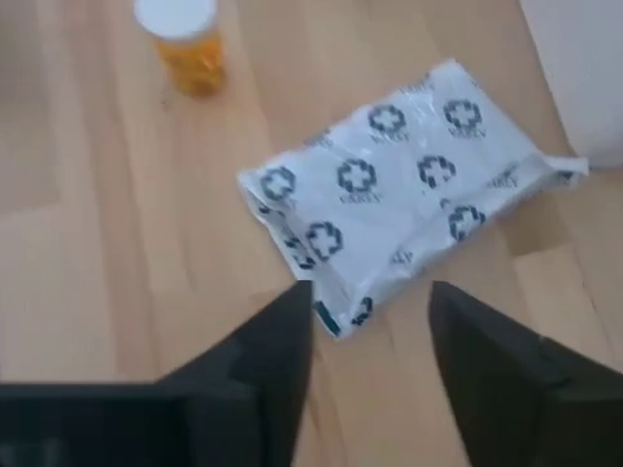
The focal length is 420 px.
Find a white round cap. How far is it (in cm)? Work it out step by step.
Position in the image: (177, 20)
Opposite edges: (138, 20), (216, 20)
Span in the image = 216 - 138 = 78 px
True span ≈ 4.3 cm
Distance = focal length · true span / span in the image = 420 · 4.3 / 78 = 23.2 cm
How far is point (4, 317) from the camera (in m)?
0.249
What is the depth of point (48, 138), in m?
0.279
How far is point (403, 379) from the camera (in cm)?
26.0
